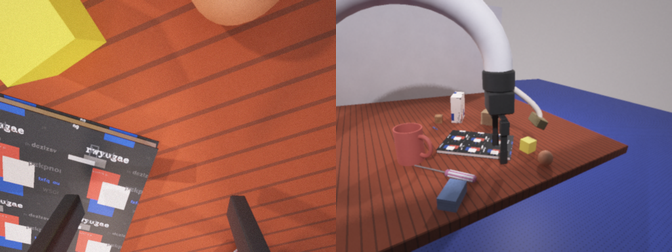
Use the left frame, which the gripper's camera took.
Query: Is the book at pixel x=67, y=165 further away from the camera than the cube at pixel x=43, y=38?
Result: yes
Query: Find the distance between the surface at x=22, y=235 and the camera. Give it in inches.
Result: Estimated at 5.5 inches.
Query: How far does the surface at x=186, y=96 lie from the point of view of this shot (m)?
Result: About 0.104 metres.
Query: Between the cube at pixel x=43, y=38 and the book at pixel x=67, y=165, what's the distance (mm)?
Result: 78 millimetres or so.
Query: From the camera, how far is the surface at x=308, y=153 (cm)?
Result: 12.0 centimetres from the camera.
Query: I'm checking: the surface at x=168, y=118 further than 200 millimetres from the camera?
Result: no
